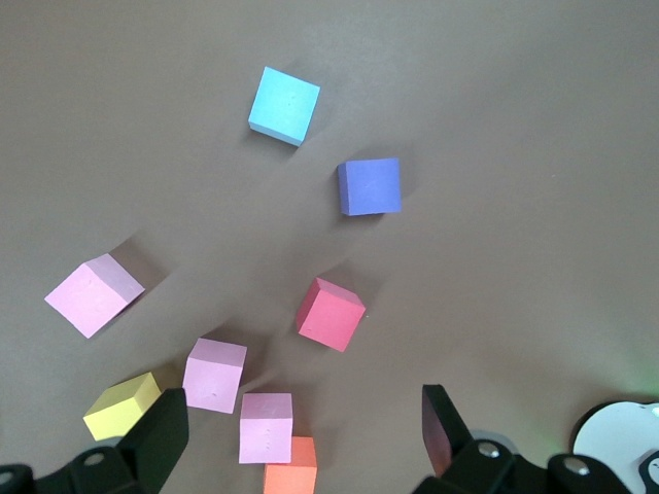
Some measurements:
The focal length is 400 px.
**Which of these is closer to the viewer: the surface at (x=337, y=477) or the surface at (x=142, y=205)?**
the surface at (x=142, y=205)

**the surface at (x=197, y=70) further from lens than the surface at (x=385, y=285)
Yes or no?**
no

**Calculate the distance from the surface at (x=385, y=285) to the surface at (x=274, y=101).**
26.5 cm

